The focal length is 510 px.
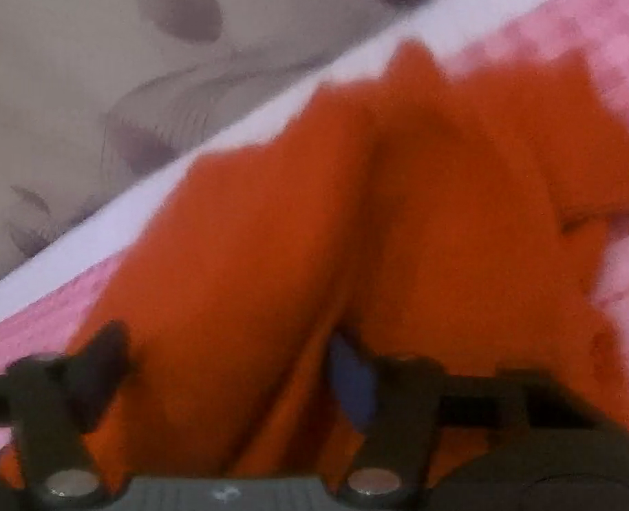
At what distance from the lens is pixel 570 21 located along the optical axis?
0.707 feet

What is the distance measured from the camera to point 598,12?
205 millimetres

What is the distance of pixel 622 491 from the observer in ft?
0.181

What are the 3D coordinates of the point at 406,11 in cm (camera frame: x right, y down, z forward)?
(7.0, -16.9, 33.0)

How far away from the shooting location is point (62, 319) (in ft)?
1.308

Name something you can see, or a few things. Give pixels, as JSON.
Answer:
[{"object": "orange garment", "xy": [369, 219]}]

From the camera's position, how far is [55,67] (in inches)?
15.11

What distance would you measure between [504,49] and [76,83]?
1.139ft

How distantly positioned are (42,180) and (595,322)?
50.5 centimetres

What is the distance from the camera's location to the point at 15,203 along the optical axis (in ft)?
1.645

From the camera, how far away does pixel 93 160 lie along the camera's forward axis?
455mm

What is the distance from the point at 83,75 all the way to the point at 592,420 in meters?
0.438

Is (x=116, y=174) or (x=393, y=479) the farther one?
(x=116, y=174)

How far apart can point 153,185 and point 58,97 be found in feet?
0.399

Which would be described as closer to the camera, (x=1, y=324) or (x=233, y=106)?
(x=233, y=106)

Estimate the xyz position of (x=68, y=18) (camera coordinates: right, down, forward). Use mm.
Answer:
(-195, -193, 350)

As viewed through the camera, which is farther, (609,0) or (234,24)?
(234,24)

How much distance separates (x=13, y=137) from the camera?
0.435 meters
